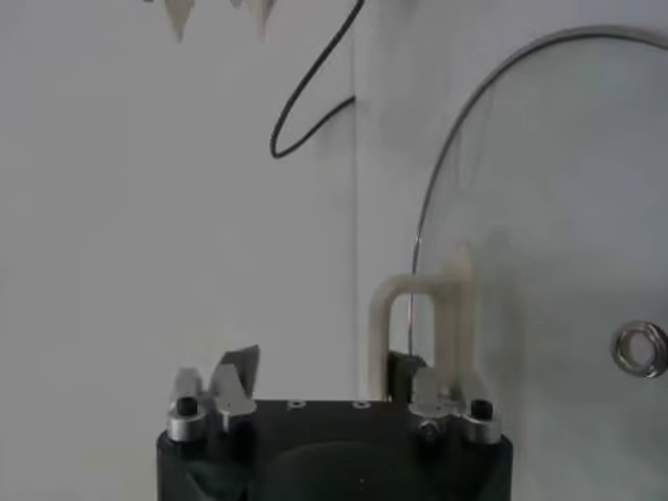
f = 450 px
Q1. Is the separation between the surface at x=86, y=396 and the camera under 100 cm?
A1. yes

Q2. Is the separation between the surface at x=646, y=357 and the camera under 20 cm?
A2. yes

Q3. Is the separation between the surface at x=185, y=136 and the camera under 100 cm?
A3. yes

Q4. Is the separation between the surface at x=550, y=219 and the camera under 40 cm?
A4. yes

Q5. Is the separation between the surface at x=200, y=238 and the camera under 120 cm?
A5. yes

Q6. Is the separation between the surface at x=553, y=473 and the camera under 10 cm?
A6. no

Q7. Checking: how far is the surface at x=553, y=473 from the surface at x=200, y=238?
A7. about 48.1 cm

